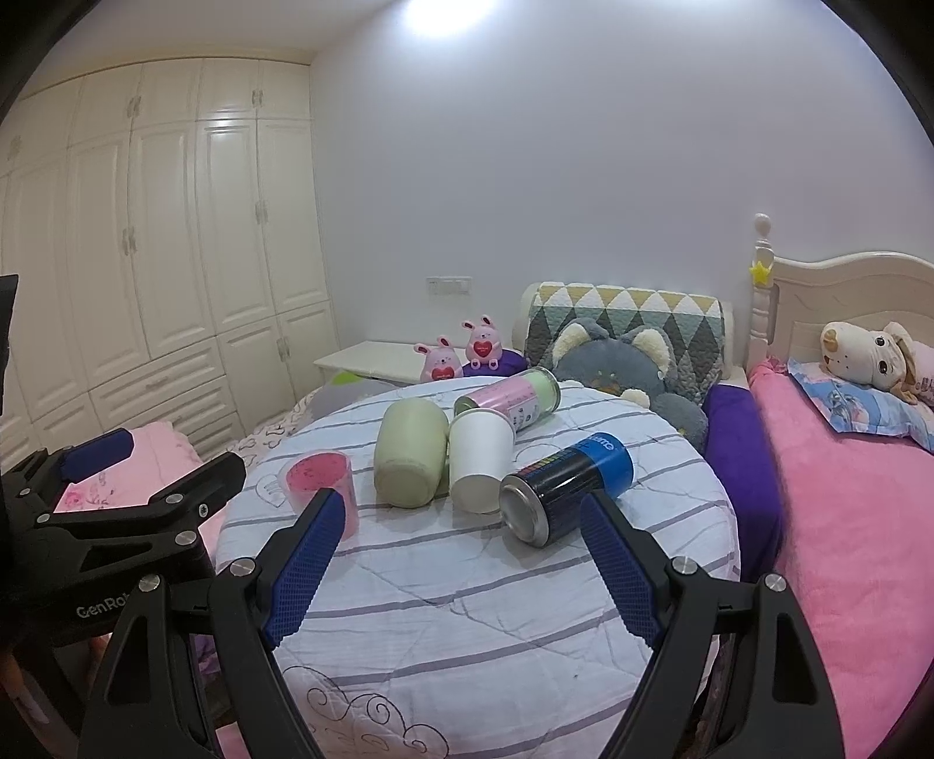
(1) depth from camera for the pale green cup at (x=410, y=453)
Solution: The distance from the camera to the pale green cup at (x=410, y=453) is 333 millimeters.
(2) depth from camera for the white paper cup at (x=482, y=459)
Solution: The distance from the camera to the white paper cup at (x=482, y=459) is 322 millimeters.
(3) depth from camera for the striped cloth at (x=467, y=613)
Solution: The distance from the camera to the striped cloth at (x=467, y=613) is 224 millimeters.
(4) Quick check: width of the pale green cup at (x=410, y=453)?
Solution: To fit around the pale green cup at (x=410, y=453), the fingers should spread 72 millimeters.
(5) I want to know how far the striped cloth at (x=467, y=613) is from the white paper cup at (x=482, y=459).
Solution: A straight line from the striped cloth at (x=467, y=613) to the white paper cup at (x=482, y=459) would be 140 millimeters long.
